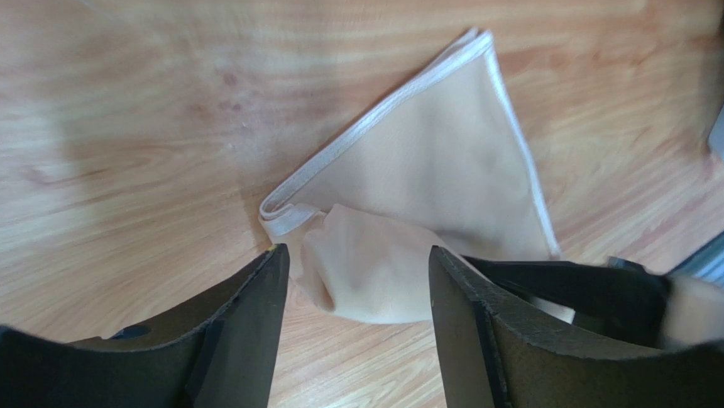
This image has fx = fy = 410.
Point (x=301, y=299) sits 21.2 cm from the camera.
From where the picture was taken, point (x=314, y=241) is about 18.7 cm away.
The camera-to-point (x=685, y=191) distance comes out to 45.4 cm.
